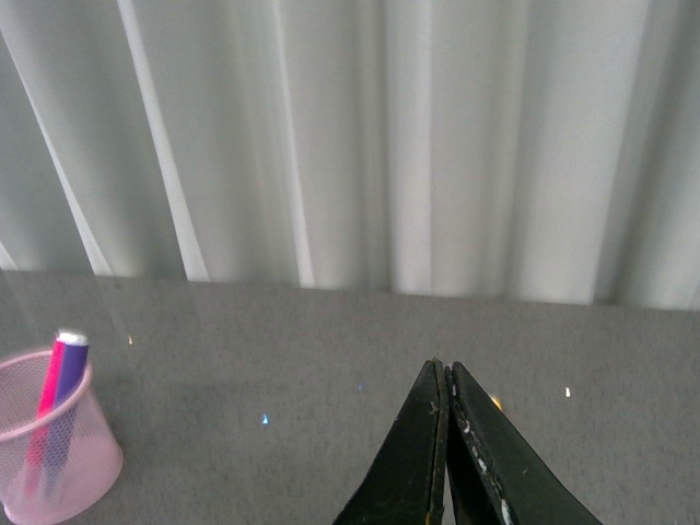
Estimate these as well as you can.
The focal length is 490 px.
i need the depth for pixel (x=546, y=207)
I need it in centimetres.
59.2
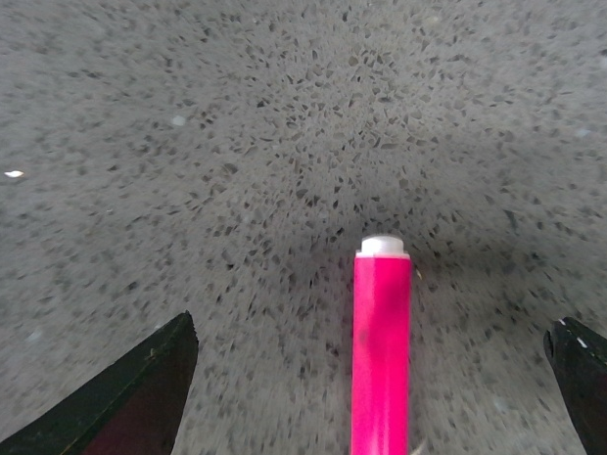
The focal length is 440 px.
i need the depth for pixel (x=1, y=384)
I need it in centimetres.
14.0
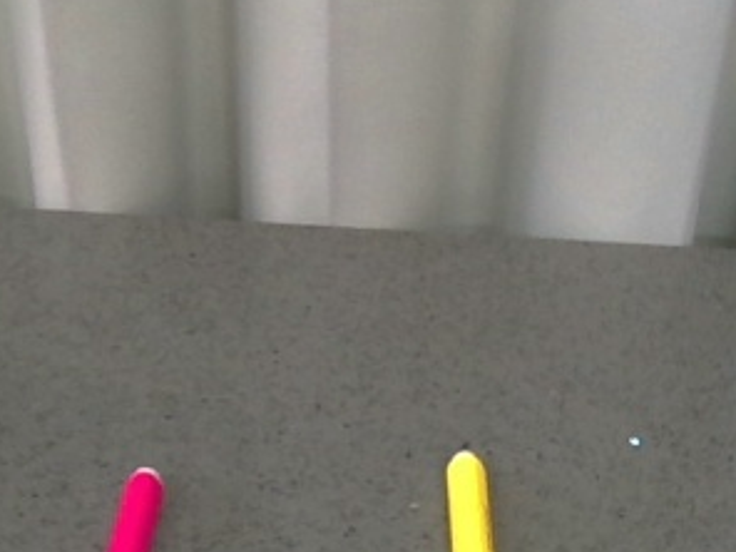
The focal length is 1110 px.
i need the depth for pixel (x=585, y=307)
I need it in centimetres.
63.5
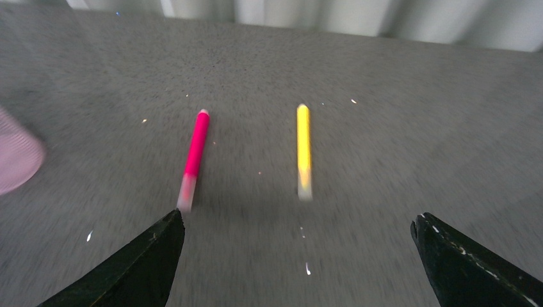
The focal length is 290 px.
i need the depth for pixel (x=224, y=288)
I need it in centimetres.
28.6
